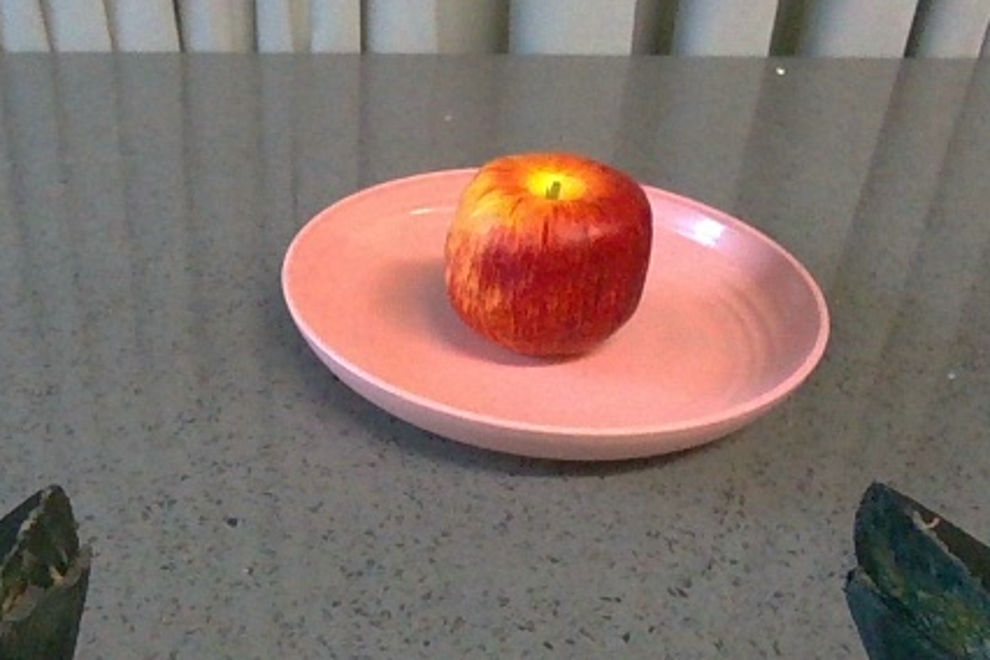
If someone said the camera shows the apple on the gripper's right, would you disagree or agree? Agree
Say the plate at <726, 335> is blown leftward. Does it drift toward the middle or the edge of the image? The middle
Which edge of the photo, left or right, is the plate at <726, 335> farther from? Left
